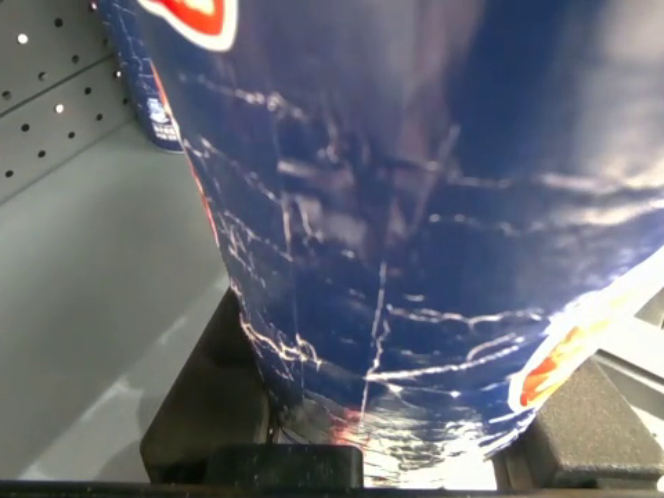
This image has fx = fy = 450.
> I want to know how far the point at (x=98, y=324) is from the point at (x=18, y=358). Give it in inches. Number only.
1.6
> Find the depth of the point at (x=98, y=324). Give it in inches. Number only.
10.0
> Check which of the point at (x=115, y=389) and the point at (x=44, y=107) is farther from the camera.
point at (x=44, y=107)
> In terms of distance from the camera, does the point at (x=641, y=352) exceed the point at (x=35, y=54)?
Yep
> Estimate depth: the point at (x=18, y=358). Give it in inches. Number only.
9.3
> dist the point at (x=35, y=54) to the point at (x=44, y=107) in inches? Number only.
1.3
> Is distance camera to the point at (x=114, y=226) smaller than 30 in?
Yep
